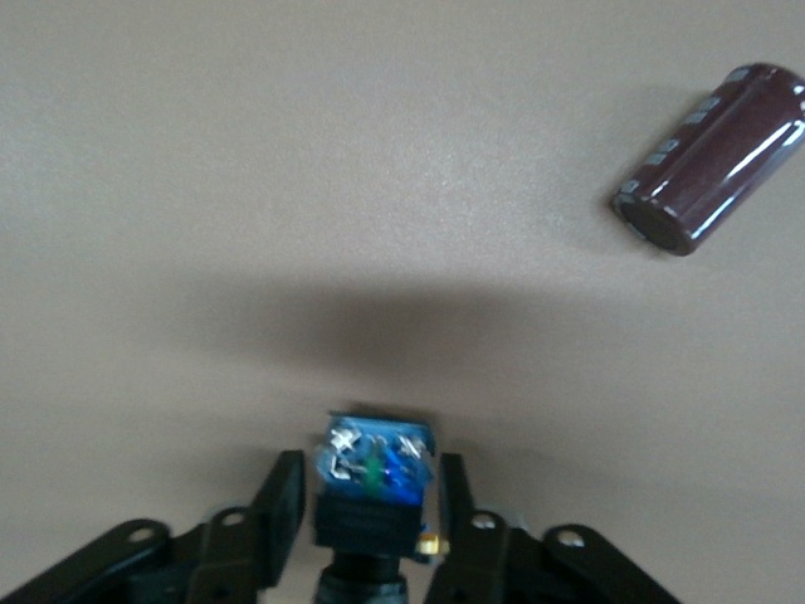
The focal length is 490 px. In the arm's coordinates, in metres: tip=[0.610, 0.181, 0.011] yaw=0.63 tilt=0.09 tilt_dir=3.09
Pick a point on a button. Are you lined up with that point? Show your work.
Button: pixel (372, 477)
Where the gripper would land: (373, 481)
Offset right in the image ≈ 0.000 m
Offset up in the image ≈ 0.004 m
Image right, in the arm's axes = (cos(yaw), sin(yaw)) = (cos(0.63), sin(0.63)) = (0.808, 0.589)
Image up, in the arm's axes = (-sin(yaw), cos(yaw)) = (-0.589, 0.808)
Move = offset right * image right + offset up * image up = 0.000 * (0.808, 0.589) + 0.004 * (-0.589, 0.808) = (-0.002, 0.003) m
Target = tip + move = (0.610, 0.181) + (-0.002, 0.003) = (0.608, 0.184) m
Length of the move = sqrt((-0.002)^2 + 0.003^2) = 0.004 m
Lined up (within 0.02 m)? 0.004 < 0.02, so yes
